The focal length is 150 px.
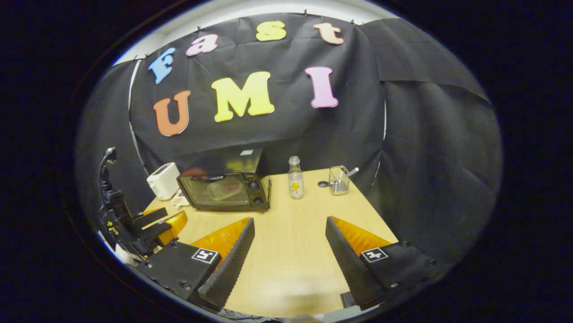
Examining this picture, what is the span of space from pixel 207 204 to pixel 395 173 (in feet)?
3.474

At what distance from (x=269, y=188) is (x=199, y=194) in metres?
0.299

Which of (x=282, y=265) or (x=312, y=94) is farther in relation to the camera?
(x=312, y=94)

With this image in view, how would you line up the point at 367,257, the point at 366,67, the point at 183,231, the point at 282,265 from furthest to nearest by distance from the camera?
the point at 366,67
the point at 183,231
the point at 282,265
the point at 367,257

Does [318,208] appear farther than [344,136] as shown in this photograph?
No

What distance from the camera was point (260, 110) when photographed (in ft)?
2.445

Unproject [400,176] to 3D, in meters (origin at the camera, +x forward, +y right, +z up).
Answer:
(0.679, 0.700, -0.081)

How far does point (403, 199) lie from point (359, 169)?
0.399m

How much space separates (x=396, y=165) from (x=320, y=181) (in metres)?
0.532

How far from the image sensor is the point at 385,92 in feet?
2.136

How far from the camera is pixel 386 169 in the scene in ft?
2.687

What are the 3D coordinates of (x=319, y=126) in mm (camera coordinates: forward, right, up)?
(786, 186, 248)

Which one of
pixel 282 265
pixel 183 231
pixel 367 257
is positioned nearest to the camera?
pixel 367 257

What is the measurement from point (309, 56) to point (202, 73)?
26.36 inches

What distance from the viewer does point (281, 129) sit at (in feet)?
2.583

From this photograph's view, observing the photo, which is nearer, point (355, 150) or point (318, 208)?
point (318, 208)

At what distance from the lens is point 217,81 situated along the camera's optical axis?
64.6 centimetres

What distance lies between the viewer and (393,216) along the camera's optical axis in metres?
0.726

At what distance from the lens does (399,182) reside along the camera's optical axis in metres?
0.697

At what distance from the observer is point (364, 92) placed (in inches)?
27.56

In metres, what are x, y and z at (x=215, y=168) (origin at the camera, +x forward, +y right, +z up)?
(0.489, -0.270, -0.015)

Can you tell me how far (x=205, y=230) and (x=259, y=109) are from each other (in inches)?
28.58

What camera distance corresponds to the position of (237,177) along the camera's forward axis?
455 millimetres
